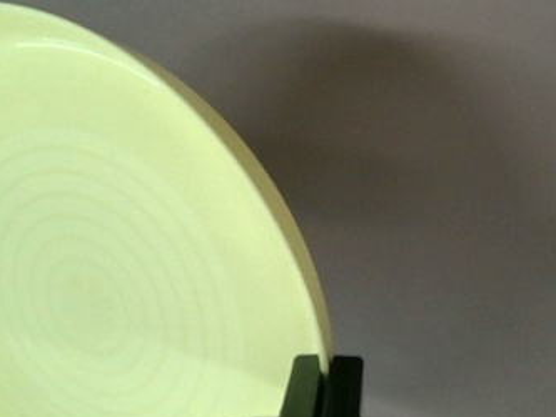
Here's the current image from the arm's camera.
1. Which is farther away in this picture, point (64, 221) or point (351, 406)? Tell me briefly.
Point (64, 221), by depth.
2. Is point (378, 79) at a shallower depth than the plate located at (55, 261)? Answer yes or no.
No
3. I'd like the distance from the camera to point (201, 337). Tell me briefly.
Depth: 19.6 centimetres.
4. Please report the distance between the lens and point (142, 377). Tell me briefly.
It's 21.5 centimetres away.
5. Which is farther out, point (463, 190) or point (152, 264)? Tell me briefly.
Point (463, 190) is the more distant one.
